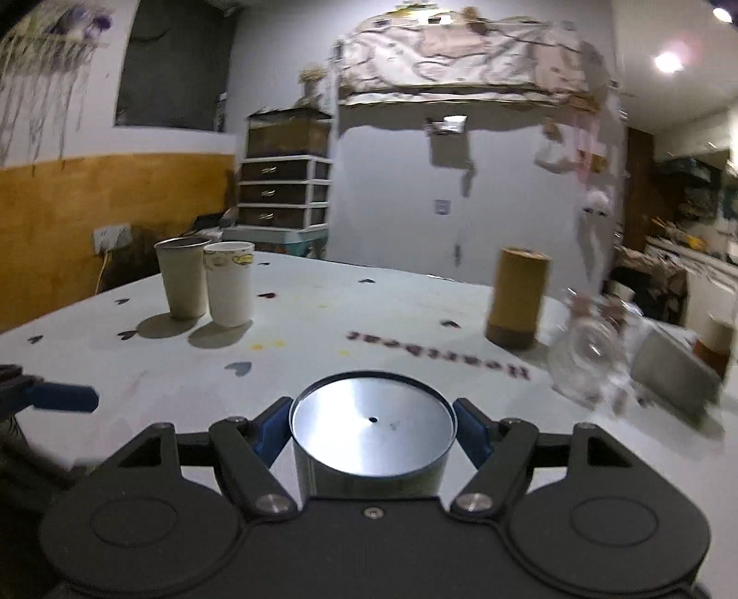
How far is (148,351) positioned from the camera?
0.33m

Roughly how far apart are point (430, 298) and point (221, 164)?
1.35 m

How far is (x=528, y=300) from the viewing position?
390mm

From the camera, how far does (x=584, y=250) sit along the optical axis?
1.07 metres

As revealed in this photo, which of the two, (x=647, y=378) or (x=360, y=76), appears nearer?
(x=647, y=378)

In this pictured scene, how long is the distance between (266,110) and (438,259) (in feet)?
3.01

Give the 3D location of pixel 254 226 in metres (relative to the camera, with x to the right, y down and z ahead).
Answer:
(-0.480, -0.373, 1.257)

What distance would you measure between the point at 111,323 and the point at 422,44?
1.34 metres

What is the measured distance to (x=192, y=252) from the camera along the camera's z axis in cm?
38.7

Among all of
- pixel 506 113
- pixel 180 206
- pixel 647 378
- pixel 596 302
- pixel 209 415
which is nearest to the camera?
pixel 209 415

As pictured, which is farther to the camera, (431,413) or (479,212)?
(479,212)

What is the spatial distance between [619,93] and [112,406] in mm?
1563

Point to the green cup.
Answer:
(371, 443)

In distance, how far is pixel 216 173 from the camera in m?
1.37

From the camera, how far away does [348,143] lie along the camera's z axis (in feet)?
4.12

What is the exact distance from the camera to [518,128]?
3.337 ft

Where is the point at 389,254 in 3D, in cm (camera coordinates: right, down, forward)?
(5.1, -26.8, 135.7)

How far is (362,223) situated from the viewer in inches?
53.38
